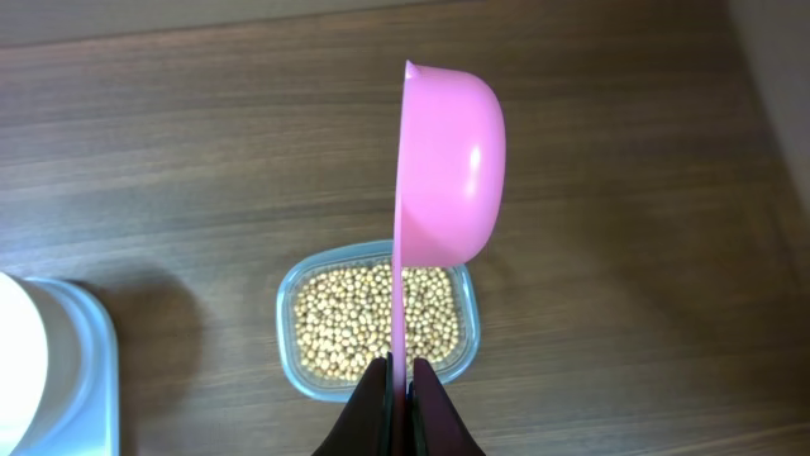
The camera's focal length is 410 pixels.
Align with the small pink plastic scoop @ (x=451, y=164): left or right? right
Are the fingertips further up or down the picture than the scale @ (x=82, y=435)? up
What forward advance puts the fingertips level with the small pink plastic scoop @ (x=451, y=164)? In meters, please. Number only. 0.036
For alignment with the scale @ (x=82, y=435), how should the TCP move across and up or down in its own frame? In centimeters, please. 27.0 left, 23.2 down
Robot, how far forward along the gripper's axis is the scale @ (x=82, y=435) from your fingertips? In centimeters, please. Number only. 16.6
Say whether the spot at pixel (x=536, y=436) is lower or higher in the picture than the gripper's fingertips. lower
